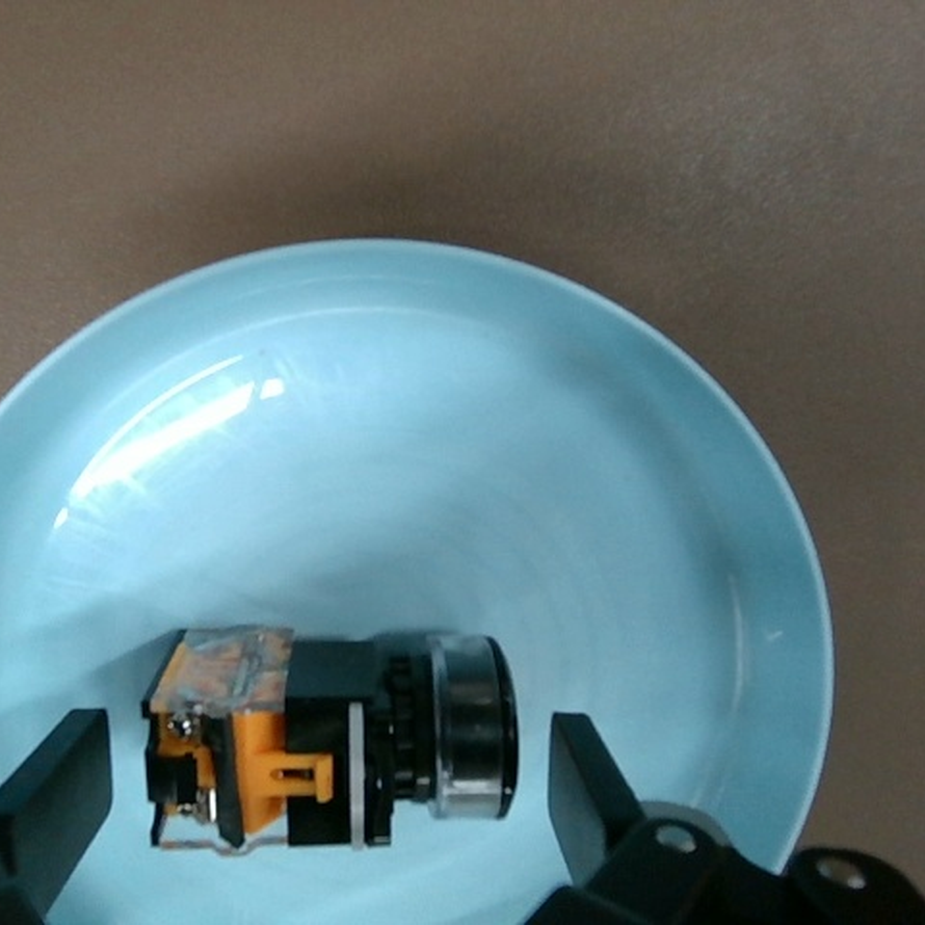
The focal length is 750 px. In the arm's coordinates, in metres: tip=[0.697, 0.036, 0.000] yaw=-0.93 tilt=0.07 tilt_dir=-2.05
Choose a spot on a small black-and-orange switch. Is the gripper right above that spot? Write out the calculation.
Small black-and-orange switch: pixel (332, 742)
Going straight down, the gripper lands at: (329, 753)
Gap right in the picture ≈ 0.001 m
Gap up in the picture ≈ 0.020 m
Picture right, in the arm's axes = (cos(yaw), sin(yaw)) = (cos(-0.93), sin(-0.93)) = (0.598, -0.802)
Picture up, in the arm's axes = (-sin(yaw), cos(yaw)) = (0.802, 0.598)
Move = gap right * picture right + gap up * picture up = 0.001 * (0.598, -0.802) + 0.020 * (0.802, 0.598) = (0.017, 0.011) m
New position = tip + move = (0.697, 0.036) + (0.017, 0.011) = (0.714, 0.047) m
Length of the move = sqrt(0.017^2 + 0.011^2) = 0.02025 m
Lined up (within 0.02 m)? 0.02025 >= 0.02, so no
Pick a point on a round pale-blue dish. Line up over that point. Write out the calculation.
Round pale-blue dish: pixel (390, 367)
Going straight down, the gripper lands at: (329, 753)
Gap right in the picture ≈ 0.014 m
Gap up in the picture ≈ 0.084 m
Picture right, in the arm's axes = (cos(yaw), sin(yaw)) = (cos(-0.93), sin(-0.93)) = (0.598, -0.802)
Picture up, in the arm's axes = (-sin(yaw), cos(yaw)) = (0.802, 0.598)
Move = gap right * picture right + gap up * picture up = 0.014 * (0.598, -0.802) + 0.084 * (0.802, 0.598) = (0.076, 0.039) m
New position = tip + move = (0.697, 0.036) + (0.076, 0.039) = (0.773, 0.075) m
Length of the move = sqrt(0.076^2 + 0.039^2) = 0.085 m
Lined up before the move (within 0.02 m)? 0.085 >= 0.02, so no
